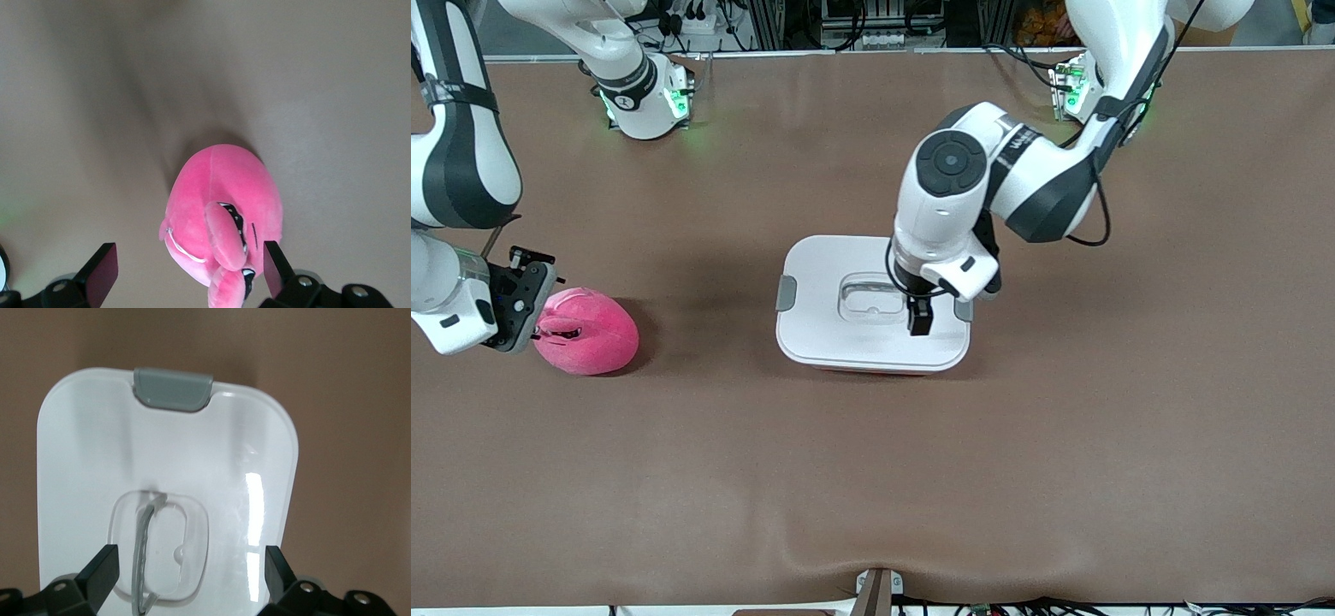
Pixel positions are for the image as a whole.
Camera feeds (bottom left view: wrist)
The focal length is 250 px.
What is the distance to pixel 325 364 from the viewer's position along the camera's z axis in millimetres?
350

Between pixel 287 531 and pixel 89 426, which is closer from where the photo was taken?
pixel 89 426

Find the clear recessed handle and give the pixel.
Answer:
(140, 552)

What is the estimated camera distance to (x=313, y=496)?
0.39m

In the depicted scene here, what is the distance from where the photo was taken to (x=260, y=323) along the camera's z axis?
33.8 cm

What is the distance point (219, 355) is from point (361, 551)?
387 mm

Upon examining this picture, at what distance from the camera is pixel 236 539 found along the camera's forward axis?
0.24 m

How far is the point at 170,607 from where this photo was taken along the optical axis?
0.27 meters

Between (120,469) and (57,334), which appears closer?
(120,469)

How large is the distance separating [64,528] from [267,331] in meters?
0.35

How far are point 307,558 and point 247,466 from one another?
0.28 metres

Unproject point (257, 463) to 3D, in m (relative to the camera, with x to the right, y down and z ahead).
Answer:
(0.045, -0.001, 0.224)

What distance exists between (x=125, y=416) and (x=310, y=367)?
0.896 ft

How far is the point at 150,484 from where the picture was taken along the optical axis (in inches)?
9.04

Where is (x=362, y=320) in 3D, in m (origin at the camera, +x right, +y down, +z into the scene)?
(0.212, -0.197, 0.338)

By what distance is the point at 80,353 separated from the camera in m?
0.34

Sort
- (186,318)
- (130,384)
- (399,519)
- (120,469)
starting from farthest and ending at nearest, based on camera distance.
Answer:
(399,519) > (186,318) > (120,469) > (130,384)

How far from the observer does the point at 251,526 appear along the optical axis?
0.790ft
